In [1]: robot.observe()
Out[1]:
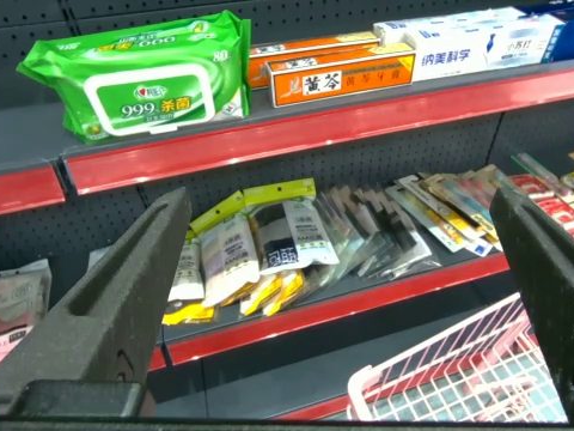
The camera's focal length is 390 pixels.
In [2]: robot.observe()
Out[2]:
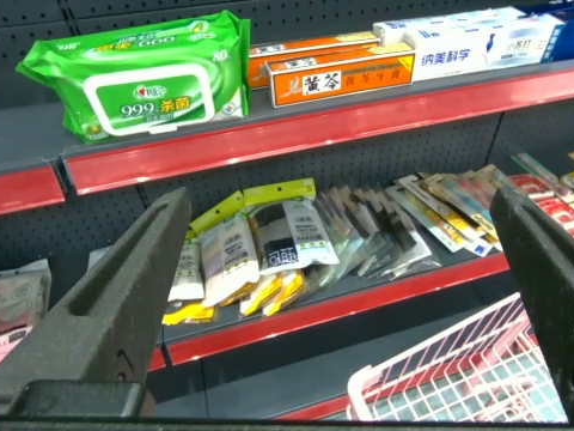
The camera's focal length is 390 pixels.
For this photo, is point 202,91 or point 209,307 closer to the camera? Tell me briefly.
It looks like point 202,91 is nearer.

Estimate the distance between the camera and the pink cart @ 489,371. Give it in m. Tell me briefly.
Maybe 1.050 m.

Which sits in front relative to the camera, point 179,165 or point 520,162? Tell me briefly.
It looks like point 179,165 is nearer.

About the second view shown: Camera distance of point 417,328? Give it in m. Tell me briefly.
About 1.071 m from the camera.

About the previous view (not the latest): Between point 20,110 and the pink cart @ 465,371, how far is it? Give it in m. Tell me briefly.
My estimate is 1.084 m.

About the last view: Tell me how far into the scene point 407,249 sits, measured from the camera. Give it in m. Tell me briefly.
Looks like 0.777 m.

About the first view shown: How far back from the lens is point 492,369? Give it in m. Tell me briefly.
About 1.021 m from the camera.

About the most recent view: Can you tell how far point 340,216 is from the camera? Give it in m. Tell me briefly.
I'd say 0.824 m.

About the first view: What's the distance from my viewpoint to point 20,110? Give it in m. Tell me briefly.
Close to 0.515 m.

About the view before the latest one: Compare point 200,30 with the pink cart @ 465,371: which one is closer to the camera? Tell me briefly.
It's point 200,30.

